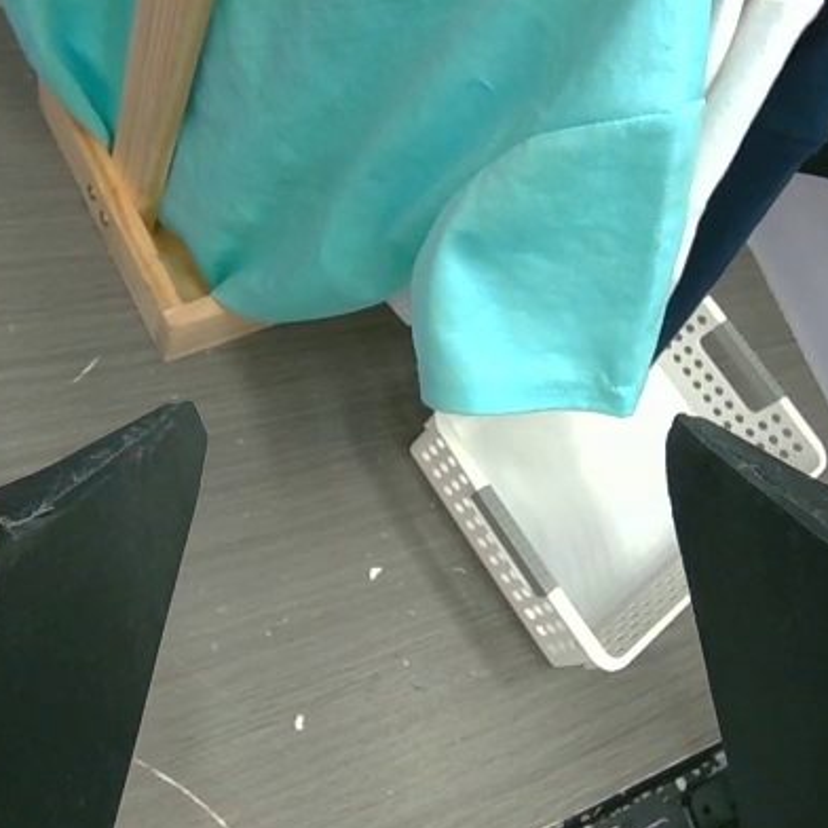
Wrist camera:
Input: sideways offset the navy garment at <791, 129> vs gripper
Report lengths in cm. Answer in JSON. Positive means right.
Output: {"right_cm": 15}
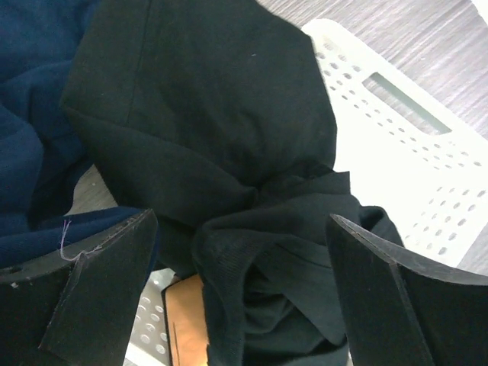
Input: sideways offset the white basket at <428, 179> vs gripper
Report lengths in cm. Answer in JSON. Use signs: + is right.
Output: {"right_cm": 19}
